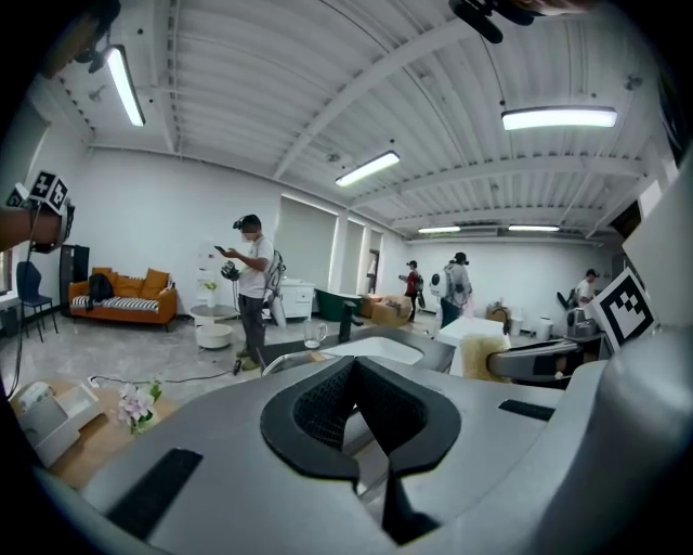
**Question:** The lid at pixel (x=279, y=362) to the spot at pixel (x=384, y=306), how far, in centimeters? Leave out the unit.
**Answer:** 319.2

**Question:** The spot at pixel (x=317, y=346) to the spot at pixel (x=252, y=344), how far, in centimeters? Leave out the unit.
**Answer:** 121.0

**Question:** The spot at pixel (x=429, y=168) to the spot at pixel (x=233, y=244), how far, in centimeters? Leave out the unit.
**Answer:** 347.1

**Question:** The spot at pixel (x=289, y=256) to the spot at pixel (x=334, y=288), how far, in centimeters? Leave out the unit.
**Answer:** 134.8

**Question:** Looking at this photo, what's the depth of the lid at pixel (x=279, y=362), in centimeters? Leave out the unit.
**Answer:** 46.5

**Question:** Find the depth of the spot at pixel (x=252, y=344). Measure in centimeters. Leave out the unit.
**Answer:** 141.9

